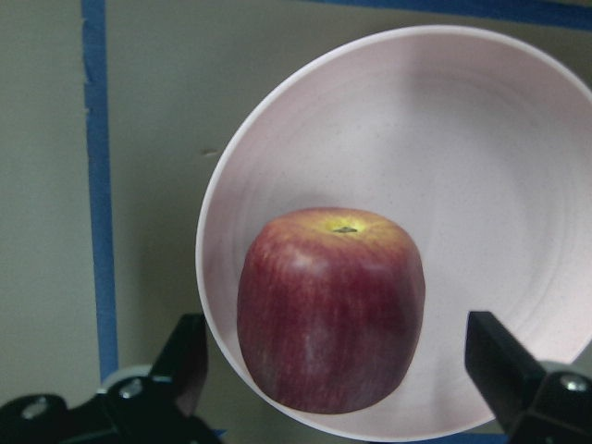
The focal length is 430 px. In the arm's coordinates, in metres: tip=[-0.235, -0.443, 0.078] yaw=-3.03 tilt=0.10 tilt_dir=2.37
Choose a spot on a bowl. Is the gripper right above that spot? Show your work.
Bowl: pixel (450, 131)
Going straight down, the gripper lands at: (334, 325)
Gap right in the image ≈ 0.059 m
Gap up in the image ≈ 0.064 m
Image right, in the arm's axes = (cos(yaw), sin(yaw)) = (cos(-3.03), sin(-3.03)) = (-0.994, -0.111)
Image up, in the arm's axes = (-sin(yaw), cos(yaw)) = (0.111, -0.994)
Move = gap right × image right + gap up × image up = 0.059 × (-0.994, -0.111) + 0.064 × (0.111, -0.994) = (-0.052, -0.070) m
Goal = tip + move = (-0.235, -0.443) + (-0.052, -0.070) = (-0.287, -0.513) m
Distance to move = √((-0.052)² + (-0.070)²) = 0.087 m
Lined up (within 0.02 m)? 0.087 ≥ 0.02, so no
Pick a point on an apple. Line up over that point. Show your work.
Apple: pixel (331, 287)
Going straight down, the gripper lands at: (334, 325)
Gap right in the image ≈ -0.002 m
Gap up in the image ≈ 0.020 m
Image right, in the arm's axes = (cos(yaw), sin(yaw)) = (cos(-3.03), sin(-3.03)) = (-0.994, -0.111)
Image up, in the arm's axes = (-sin(yaw), cos(yaw)) = (0.111, -0.994)
Move = gap right × image right + gap up × image up = -0.002 × (-0.994, -0.111) + 0.020 × (0.111, -0.994) = (0.004, -0.020) m
Goal = tip + move = (-0.235, -0.443) + (0.004, -0.020) = (-0.231, -0.463) m
Distance to move = √(0.004² + (-0.020)²) = 0.02040 m
Already lined up (within 0.02 m)? 0.02040 ≥ 0.02, so no
